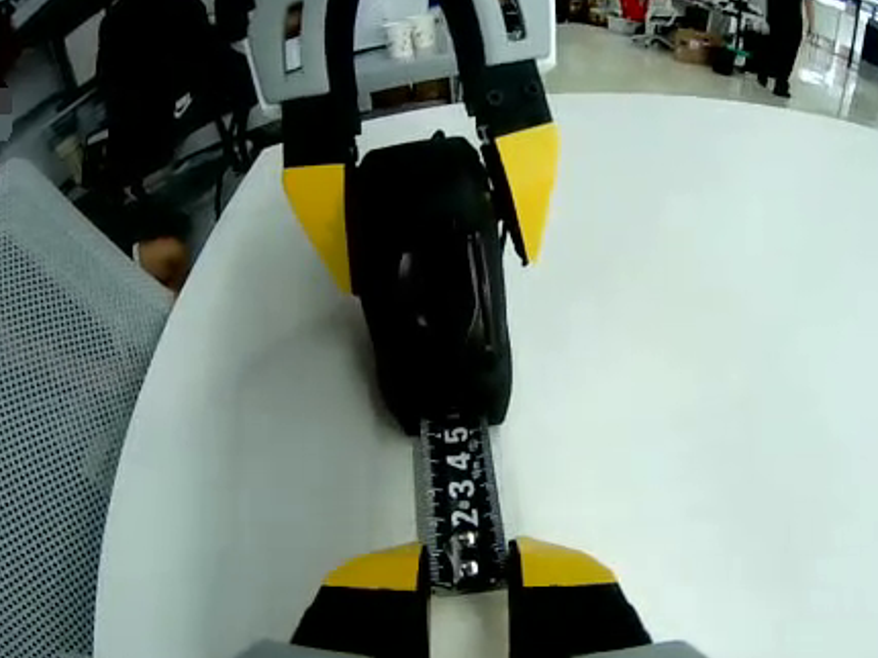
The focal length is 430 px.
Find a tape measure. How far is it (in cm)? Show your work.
Pixel: (460, 520)
Edges: (419, 511), (496, 500)
Apparent size = sqrt((496 - 419)^2 + (511 - 500)^2) = 78 px
Physical size: about 2.3 cm
Distance from the camera = focal length * physical size / apparent size = 430 * 2.3 / 78 = 12.7 cm
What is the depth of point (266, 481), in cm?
15.1
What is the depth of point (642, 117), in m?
0.359
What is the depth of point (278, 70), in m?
0.107
